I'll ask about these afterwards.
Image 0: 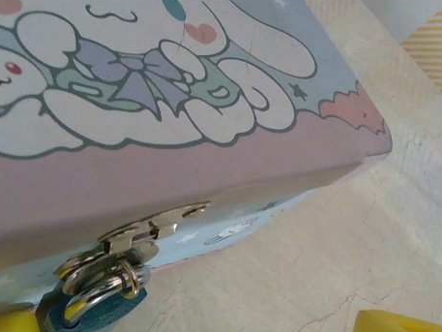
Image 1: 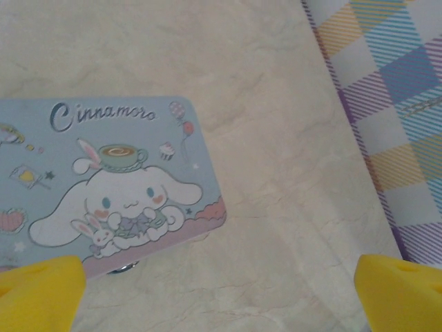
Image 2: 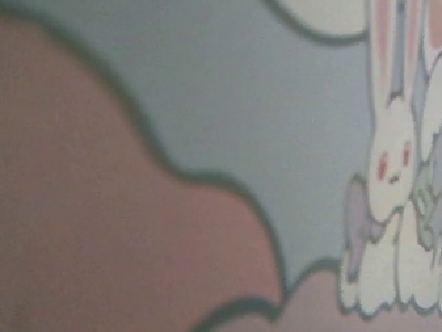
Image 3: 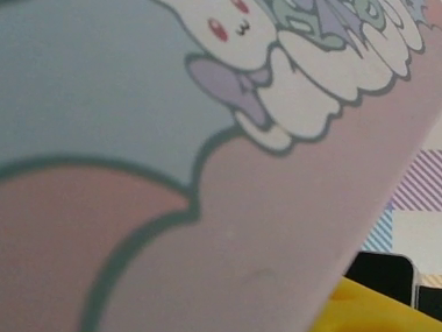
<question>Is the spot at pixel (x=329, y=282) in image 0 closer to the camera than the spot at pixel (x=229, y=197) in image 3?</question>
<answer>nope</answer>
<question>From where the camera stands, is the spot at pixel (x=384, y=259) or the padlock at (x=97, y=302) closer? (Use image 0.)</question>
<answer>padlock at (x=97, y=302)</answer>
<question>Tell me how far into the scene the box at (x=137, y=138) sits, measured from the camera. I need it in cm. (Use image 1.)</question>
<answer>22.1</answer>
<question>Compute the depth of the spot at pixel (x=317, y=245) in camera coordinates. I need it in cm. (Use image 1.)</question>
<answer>42.4</answer>
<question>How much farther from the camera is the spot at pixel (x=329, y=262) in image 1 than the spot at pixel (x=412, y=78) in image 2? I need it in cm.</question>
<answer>36.1</answer>
